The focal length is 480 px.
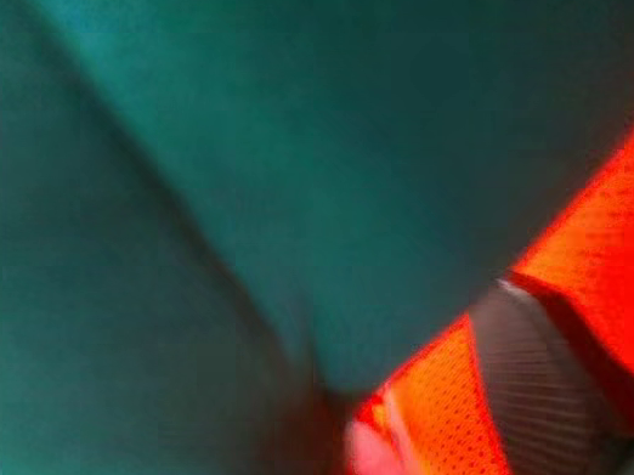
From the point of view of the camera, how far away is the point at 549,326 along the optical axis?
0.246ft

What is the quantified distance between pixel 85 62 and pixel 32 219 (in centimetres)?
1.3

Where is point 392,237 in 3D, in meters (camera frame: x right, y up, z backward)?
(0.009, 0.000, -0.057)

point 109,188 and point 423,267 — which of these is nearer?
point 109,188

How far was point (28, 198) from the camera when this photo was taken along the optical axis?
3.8 centimetres

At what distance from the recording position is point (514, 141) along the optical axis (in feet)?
0.197

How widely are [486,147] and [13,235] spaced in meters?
0.051

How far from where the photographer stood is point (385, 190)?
0.169ft

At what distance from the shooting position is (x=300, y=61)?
1.58 inches

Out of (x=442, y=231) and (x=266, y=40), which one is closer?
(x=266, y=40)

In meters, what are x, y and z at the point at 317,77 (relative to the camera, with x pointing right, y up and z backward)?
(0.000, 0.014, -0.041)

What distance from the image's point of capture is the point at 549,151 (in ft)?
0.198

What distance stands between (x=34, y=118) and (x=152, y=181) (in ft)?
0.034

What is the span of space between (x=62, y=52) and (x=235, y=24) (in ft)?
0.046

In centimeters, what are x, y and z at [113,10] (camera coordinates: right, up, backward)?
(-1.6, 1.7, -3.6)

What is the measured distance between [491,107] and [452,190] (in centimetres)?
1.1

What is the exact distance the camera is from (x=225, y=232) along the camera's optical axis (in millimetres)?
45

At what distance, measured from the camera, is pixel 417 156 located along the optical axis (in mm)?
55

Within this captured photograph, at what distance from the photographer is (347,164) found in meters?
0.046

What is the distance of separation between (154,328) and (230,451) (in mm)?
16
